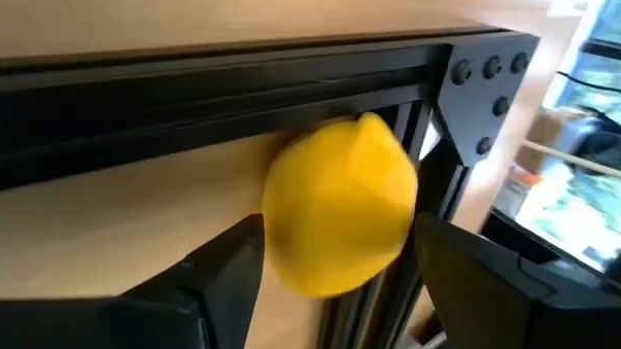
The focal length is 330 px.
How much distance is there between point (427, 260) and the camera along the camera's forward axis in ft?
0.318

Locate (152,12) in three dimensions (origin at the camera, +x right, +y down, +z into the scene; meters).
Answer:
(-0.038, -0.039, 0.079)

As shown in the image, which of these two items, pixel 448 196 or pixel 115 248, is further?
pixel 448 196

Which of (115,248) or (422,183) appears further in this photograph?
(422,183)

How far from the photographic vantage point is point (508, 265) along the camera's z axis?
70 mm

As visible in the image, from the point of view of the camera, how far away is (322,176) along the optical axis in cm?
10.0

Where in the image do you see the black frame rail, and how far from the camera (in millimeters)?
[184, 81], 81 millimeters

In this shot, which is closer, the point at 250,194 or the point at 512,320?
the point at 512,320

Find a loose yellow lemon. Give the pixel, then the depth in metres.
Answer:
[338, 211], 0.101 metres

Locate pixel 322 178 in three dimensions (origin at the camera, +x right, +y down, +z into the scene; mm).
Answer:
(4, 1, 100)

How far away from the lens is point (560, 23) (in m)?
0.197

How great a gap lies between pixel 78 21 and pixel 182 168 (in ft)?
0.190

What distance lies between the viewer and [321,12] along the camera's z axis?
0.342 ft

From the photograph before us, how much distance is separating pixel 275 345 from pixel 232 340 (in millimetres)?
170

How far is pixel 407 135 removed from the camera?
0.138 meters

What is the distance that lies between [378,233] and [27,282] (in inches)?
4.69

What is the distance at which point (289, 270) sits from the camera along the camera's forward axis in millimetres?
111

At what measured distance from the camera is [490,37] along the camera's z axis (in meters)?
0.128

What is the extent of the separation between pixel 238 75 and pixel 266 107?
0.044ft
